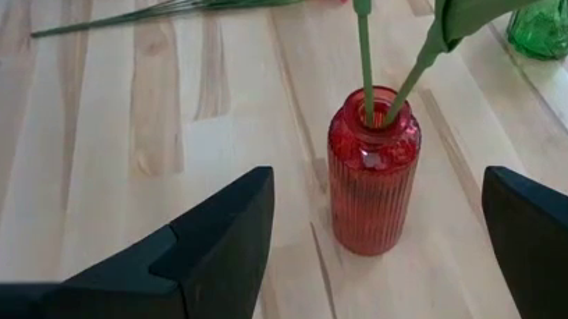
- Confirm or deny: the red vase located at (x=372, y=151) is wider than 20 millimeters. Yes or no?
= yes
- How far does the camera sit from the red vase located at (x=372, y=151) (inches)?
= 9.3
